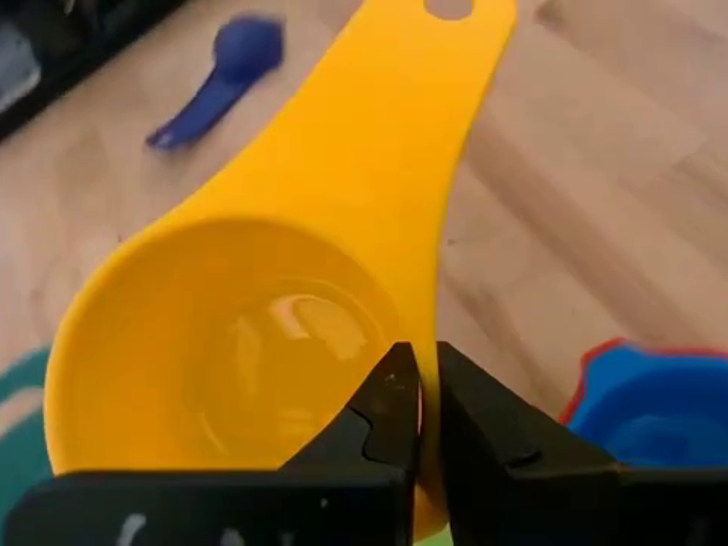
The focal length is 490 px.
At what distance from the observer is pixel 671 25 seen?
256 mm

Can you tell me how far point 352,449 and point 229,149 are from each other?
0.302 meters

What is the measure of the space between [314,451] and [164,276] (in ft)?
0.206

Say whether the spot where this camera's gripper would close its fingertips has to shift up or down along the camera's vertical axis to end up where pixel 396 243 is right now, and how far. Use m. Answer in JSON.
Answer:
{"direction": "up", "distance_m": 0.026}

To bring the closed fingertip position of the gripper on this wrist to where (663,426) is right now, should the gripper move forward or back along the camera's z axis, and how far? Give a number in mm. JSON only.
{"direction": "forward", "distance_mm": 48}

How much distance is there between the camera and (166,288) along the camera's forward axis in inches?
4.30

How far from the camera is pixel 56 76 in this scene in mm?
414

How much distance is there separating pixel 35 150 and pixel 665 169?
0.450m

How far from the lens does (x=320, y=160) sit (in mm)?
98

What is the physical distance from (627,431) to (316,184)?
135 mm

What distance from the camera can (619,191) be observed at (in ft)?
0.751

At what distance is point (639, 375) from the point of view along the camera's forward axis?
5.81 inches

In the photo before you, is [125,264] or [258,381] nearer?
[125,264]

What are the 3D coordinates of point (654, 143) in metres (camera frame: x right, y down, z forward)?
(0.141, -0.063, 0.233)

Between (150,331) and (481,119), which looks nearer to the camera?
(150,331)

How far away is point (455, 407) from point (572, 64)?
0.836ft

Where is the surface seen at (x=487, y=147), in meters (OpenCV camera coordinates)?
(0.067, -0.067, 0.263)

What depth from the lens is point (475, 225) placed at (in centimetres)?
24.7

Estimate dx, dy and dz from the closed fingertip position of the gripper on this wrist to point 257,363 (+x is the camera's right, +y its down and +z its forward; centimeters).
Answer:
(-4.0, 0.3, 1.7)

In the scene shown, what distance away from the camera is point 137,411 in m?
0.111

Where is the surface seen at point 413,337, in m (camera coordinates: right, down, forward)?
(0.009, 0.012, 0.090)

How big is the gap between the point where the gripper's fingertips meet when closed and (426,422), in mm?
25

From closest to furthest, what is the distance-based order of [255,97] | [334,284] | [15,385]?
1. [334,284]
2. [15,385]
3. [255,97]

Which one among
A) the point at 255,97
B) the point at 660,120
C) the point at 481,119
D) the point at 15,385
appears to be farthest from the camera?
the point at 255,97

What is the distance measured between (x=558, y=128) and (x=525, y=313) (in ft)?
0.339

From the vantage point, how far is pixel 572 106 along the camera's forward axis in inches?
10.07

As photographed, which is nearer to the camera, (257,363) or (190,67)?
(257,363)
